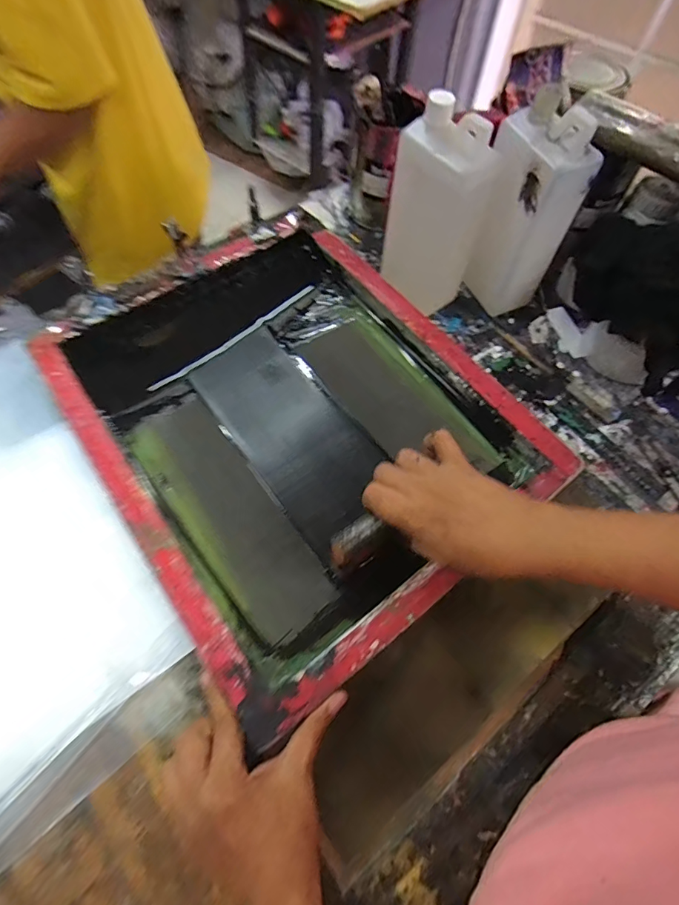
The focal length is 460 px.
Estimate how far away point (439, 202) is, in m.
0.503
